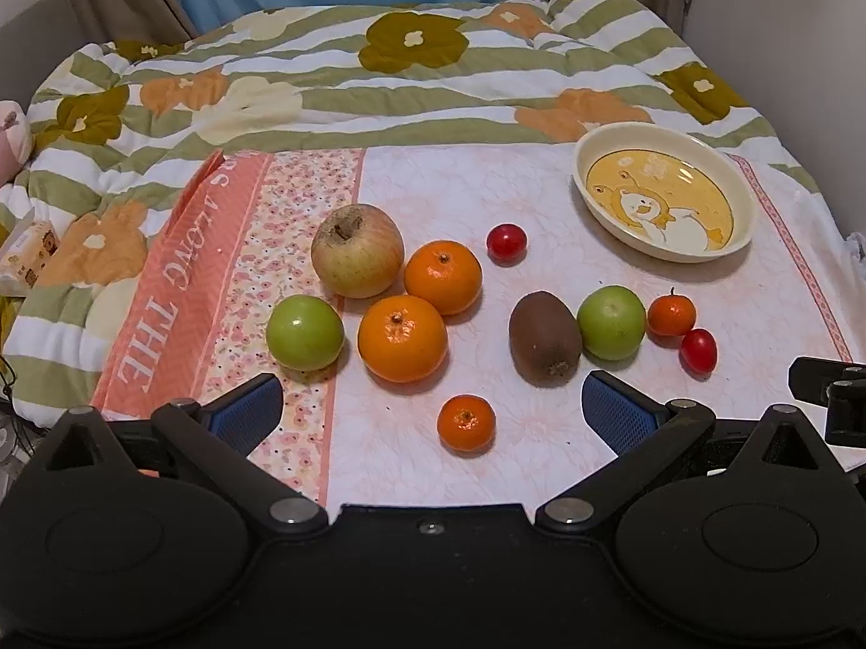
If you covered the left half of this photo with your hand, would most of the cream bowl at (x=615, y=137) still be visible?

yes

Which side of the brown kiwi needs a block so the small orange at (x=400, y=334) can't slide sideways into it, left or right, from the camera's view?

left

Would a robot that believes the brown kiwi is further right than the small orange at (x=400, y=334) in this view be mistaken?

no

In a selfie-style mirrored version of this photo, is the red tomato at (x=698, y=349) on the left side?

yes

